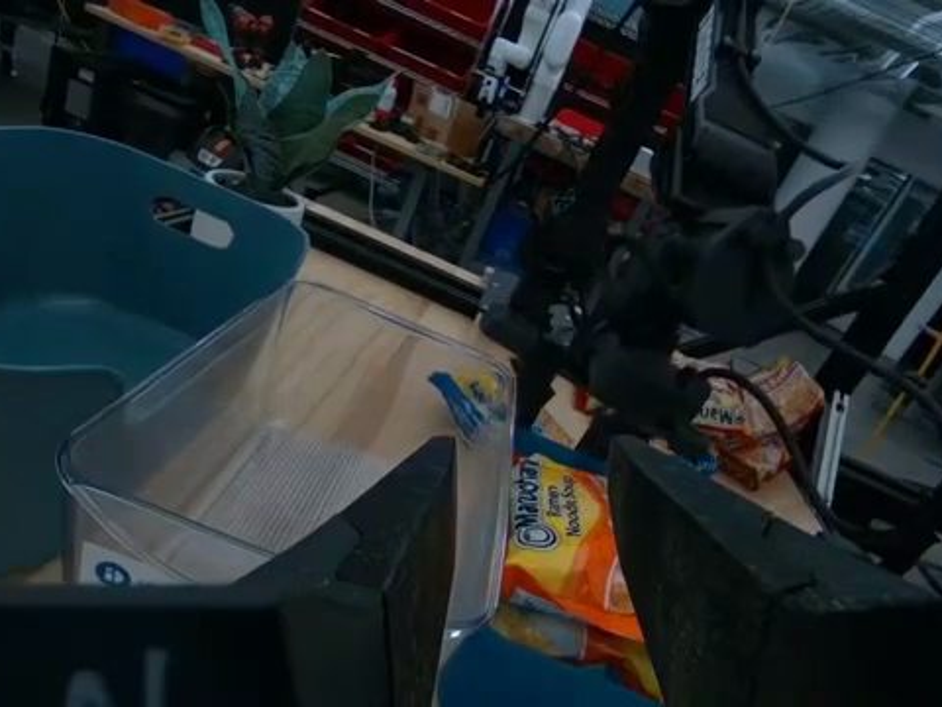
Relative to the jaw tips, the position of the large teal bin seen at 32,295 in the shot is higher.
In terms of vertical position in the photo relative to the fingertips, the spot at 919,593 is further down.
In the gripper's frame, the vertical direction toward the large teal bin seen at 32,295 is down.
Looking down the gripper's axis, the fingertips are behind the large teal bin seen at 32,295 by 31.3 cm.
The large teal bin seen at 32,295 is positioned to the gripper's left.
